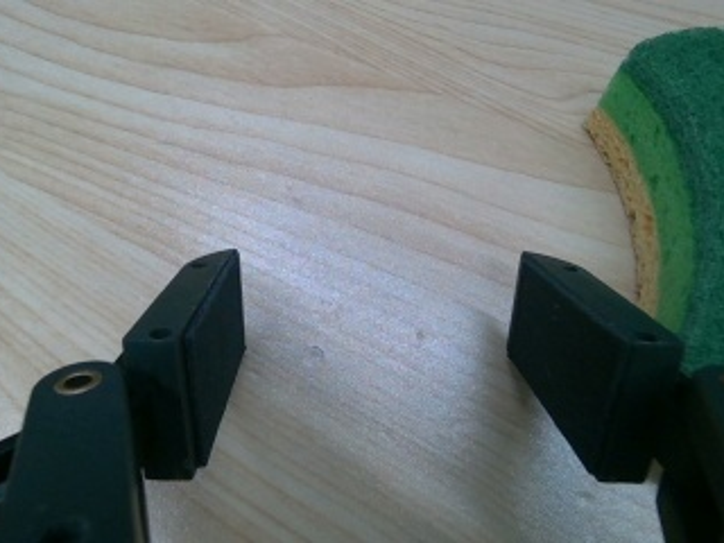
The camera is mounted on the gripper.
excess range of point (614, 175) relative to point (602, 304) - 6cm.
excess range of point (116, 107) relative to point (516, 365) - 3cm.
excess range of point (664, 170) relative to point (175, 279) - 4cm.
